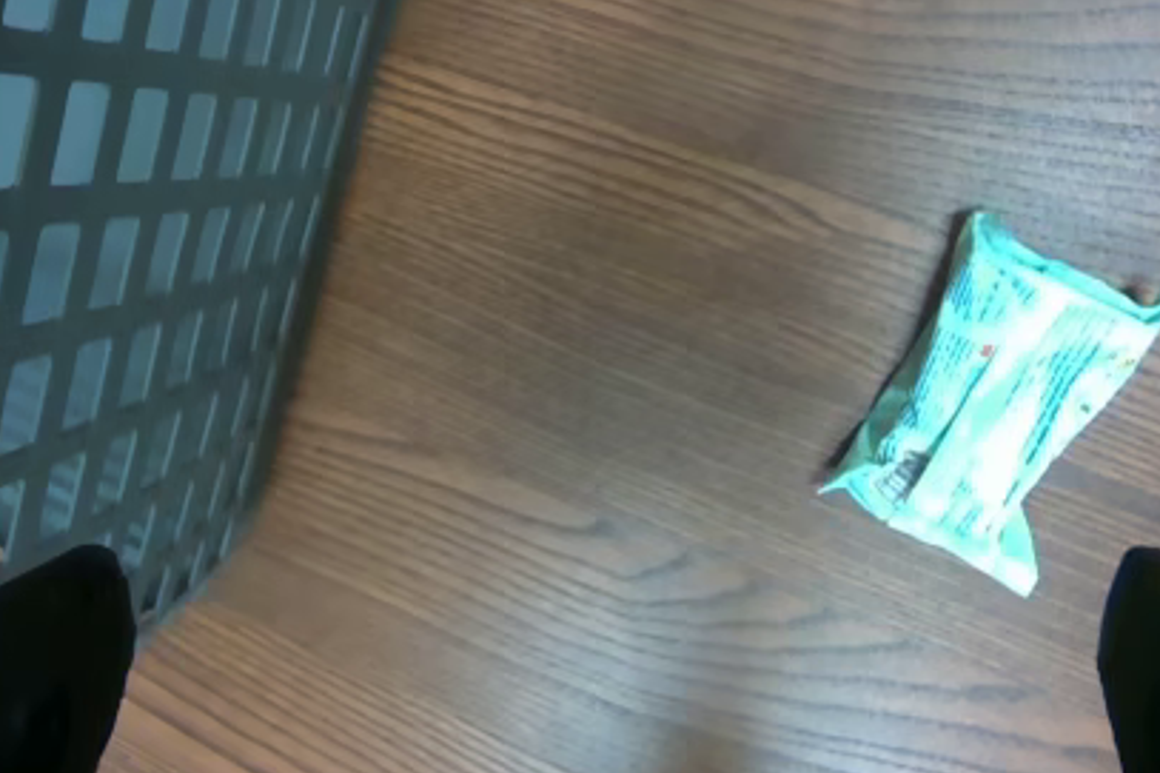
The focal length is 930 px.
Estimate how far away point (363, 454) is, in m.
0.429
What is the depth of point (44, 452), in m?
0.256
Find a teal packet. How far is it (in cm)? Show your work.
Position in the image: (1036, 340)
Edge pixels: (926, 541), (1069, 268)
Size in the image = sqrt((1069 - 926)^2 + (541 - 268)^2) = 308 px
Actual size: about 11.7 cm
Distance = focal length * actual size / size in the image = 930 * 11.7 / 308 = 35.3 cm
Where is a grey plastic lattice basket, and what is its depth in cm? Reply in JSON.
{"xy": [4, 266], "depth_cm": 21.4}
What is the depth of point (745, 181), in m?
0.374
